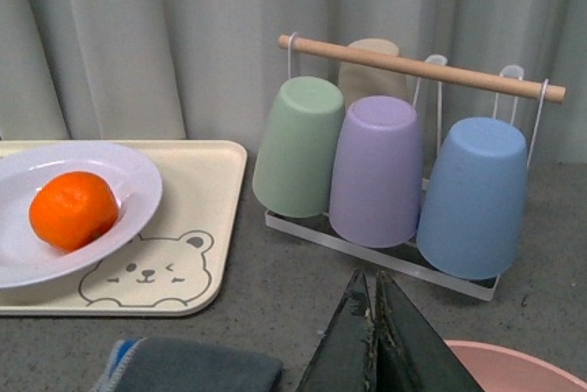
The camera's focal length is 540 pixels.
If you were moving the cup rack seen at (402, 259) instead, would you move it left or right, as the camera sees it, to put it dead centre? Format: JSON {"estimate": "left"}
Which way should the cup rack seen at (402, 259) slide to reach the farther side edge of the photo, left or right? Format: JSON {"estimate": "left"}
